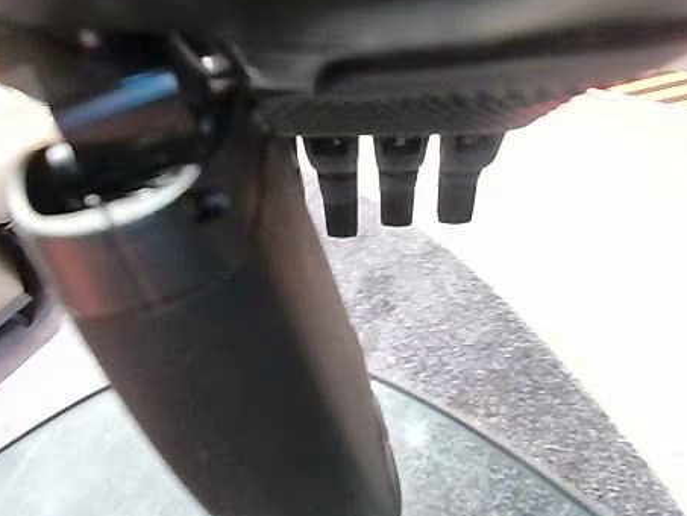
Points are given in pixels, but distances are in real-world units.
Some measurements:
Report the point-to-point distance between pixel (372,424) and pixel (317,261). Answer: 3.3 cm.
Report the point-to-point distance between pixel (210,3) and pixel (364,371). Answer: 6.9 cm.
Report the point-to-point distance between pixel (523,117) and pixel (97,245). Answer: 5.8 cm.
